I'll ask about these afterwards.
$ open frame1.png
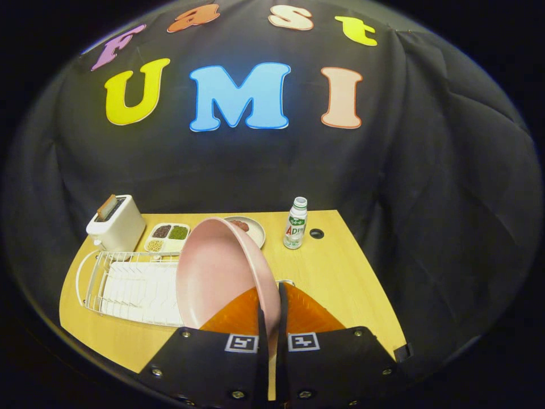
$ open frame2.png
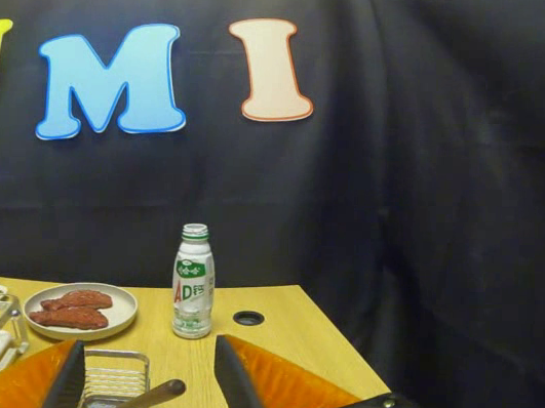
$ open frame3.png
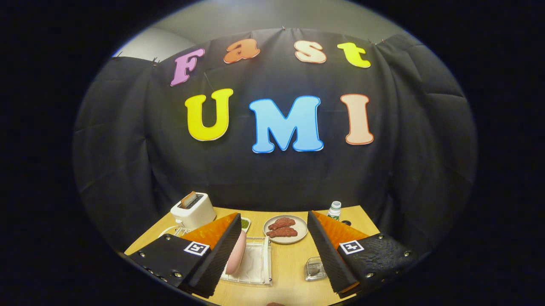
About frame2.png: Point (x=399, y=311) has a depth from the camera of 71 cm.
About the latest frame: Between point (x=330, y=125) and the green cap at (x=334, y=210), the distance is 42 cm.
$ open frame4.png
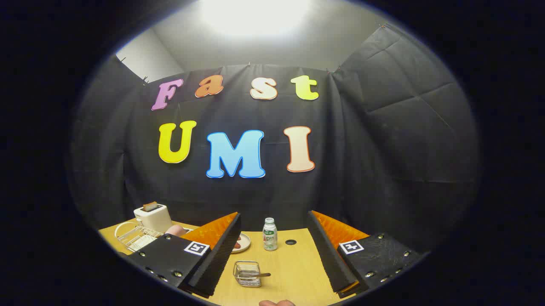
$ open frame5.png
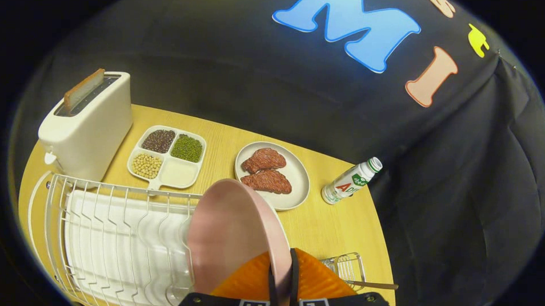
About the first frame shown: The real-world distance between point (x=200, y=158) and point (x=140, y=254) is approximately 43 cm.
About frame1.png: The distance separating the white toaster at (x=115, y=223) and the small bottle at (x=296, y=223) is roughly 55 cm.
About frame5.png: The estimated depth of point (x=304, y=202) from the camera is 45 cm.
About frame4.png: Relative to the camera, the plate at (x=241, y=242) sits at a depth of 52 cm.
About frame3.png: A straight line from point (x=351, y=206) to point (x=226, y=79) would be 105 cm long.
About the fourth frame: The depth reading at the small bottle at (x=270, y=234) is 45 cm.
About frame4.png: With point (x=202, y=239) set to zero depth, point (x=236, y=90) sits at 70 cm.
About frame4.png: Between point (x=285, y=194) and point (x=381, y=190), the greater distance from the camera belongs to point (x=285, y=194).
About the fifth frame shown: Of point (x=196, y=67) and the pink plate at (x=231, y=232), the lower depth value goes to the pink plate at (x=231, y=232).
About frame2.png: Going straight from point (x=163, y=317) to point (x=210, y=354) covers 14 cm.
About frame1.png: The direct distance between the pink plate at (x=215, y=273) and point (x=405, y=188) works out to 75 cm.
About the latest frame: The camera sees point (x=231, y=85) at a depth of 45 cm.
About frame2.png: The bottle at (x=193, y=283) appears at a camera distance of 43 cm.
